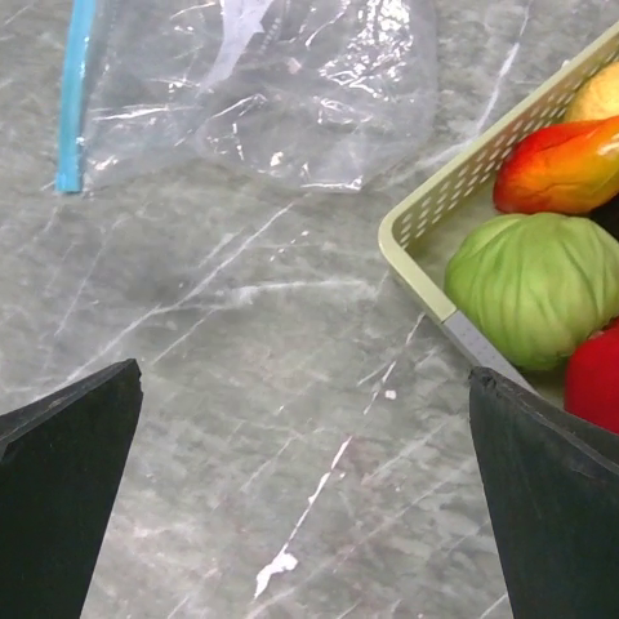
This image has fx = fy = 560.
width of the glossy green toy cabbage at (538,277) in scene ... 0.086 m.
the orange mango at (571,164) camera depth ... 0.303 m.
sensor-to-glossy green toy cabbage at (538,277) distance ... 0.289 m.
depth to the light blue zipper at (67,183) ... 0.413 m.
